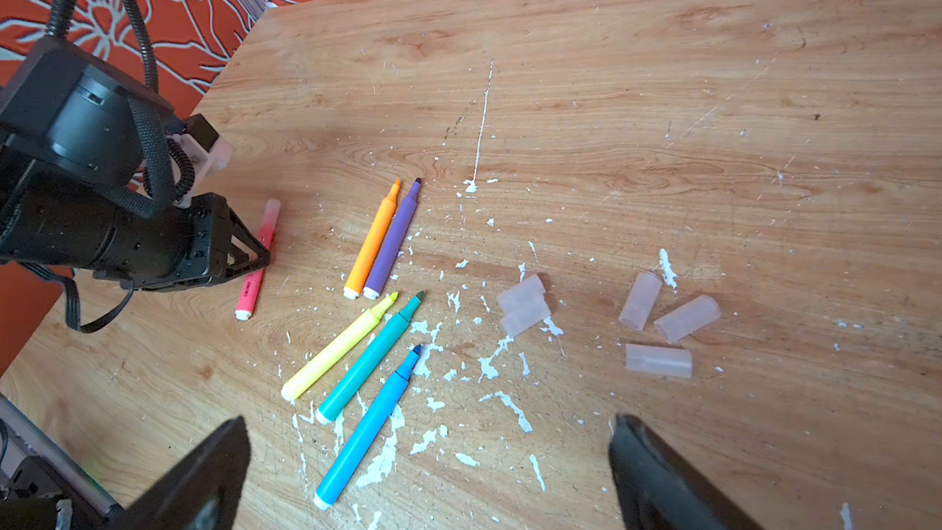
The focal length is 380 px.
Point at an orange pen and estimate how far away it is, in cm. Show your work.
Position in the image: (384, 213)
Edge pixels: (349, 298), (399, 179)
Size in pixels = sqrt((399 - 349)^2 + (298 - 179)^2) = 129 px
Actual size: about 12.5 cm
Distance = focal length * actual size / size in pixels = 380 * 12.5 / 129 = 36.8 cm
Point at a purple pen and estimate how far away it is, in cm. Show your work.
Position in the image: (388, 251)
Edge pixels: (369, 299), (418, 177)
Size in pixels = sqrt((418 - 369)^2 + (299 - 177)^2) = 131 px
Actual size: about 12.5 cm
Distance = focal length * actual size / size in pixels = 380 * 12.5 / 131 = 36.3 cm
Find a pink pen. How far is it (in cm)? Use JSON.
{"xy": [252, 284], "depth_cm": 39.9}
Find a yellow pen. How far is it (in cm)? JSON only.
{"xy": [324, 360], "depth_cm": 32.5}
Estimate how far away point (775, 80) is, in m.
0.32
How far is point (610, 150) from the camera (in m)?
0.34
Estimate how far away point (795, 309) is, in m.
0.24
